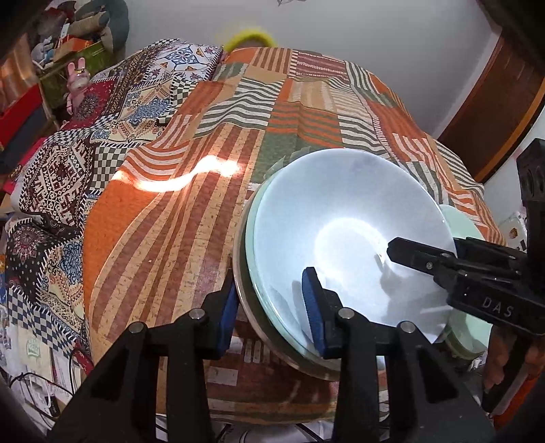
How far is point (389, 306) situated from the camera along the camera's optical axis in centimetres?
13.1

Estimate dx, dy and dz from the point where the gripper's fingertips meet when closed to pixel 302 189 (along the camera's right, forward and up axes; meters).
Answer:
(0.020, 0.008, 0.056)

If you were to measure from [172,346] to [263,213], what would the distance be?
78mm

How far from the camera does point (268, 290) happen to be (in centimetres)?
9.1

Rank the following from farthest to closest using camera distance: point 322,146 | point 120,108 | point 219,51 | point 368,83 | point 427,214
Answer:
point 368,83
point 219,51
point 120,108
point 322,146
point 427,214

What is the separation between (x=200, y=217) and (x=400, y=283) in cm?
16.9

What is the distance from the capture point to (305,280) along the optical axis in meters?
0.11

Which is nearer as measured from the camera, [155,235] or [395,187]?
[395,187]

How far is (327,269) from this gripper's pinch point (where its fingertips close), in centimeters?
4.2

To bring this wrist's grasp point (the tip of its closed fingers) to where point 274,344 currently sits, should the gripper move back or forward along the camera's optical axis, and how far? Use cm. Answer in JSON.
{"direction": "back", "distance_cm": 4.5}

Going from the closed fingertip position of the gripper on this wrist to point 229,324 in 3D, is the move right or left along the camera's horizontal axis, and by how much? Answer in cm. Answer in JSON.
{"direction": "left", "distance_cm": 1.9}

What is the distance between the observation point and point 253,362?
114 millimetres

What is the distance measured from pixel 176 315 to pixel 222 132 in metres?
0.21

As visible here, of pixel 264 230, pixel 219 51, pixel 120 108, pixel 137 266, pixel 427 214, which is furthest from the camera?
pixel 219 51

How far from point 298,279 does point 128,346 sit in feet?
0.34

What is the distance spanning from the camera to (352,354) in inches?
2.14

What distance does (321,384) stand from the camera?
106 millimetres

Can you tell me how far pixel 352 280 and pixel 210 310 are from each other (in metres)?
0.10

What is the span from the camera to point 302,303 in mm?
115

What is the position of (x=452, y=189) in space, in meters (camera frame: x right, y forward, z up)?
(0.340, 0.285, 0.058)

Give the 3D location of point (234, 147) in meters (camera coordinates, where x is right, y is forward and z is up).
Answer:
(-0.045, 0.233, 0.086)

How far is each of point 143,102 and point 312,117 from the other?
0.44 m

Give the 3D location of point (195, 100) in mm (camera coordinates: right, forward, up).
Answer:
(-173, 384, 265)

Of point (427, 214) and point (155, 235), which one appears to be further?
point (155, 235)

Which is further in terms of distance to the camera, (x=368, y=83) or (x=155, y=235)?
(x=368, y=83)

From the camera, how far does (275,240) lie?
0.12 m

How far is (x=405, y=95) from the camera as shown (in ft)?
4.57
